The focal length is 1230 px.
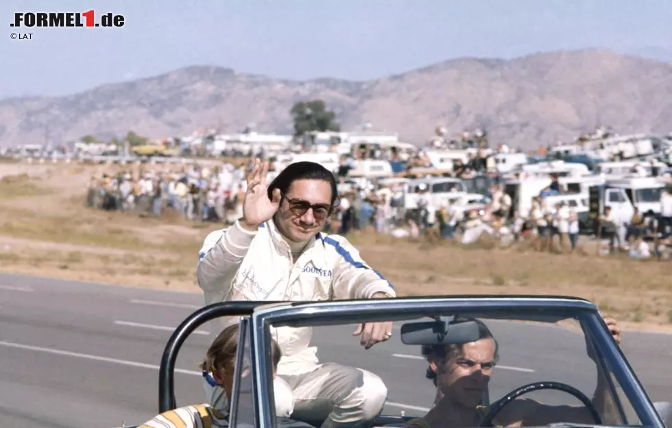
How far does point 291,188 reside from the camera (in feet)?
16.1

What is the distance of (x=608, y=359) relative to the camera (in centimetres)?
383

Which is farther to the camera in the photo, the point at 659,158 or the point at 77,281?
the point at 659,158

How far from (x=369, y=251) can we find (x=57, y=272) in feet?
26.5

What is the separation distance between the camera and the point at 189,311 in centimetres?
1914

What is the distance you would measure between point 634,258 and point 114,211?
26251 mm

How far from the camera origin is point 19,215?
54750 millimetres

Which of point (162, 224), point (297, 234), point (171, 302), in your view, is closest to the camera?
point (297, 234)

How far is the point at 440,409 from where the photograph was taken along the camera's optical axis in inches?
145

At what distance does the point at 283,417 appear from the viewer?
3.62 metres

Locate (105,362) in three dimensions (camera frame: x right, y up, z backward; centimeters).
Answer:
(-256, -165, -1361)

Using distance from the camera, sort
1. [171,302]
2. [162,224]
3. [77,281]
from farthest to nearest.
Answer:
[162,224]
[77,281]
[171,302]

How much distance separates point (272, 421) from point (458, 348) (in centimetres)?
62

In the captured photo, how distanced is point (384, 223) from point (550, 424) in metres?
30.1

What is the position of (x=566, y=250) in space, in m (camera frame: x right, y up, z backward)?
(5.27, -0.82, -28.05)

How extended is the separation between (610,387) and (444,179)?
120ft

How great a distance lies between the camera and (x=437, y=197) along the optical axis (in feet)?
125

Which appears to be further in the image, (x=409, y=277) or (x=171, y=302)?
(x=409, y=277)

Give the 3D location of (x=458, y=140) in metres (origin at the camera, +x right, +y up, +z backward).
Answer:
(7.11, 4.28, -71.31)

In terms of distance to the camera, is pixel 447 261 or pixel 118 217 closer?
pixel 447 261

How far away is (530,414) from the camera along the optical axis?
147 inches

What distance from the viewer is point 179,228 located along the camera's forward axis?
4072cm

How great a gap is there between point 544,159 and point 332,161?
34.7ft
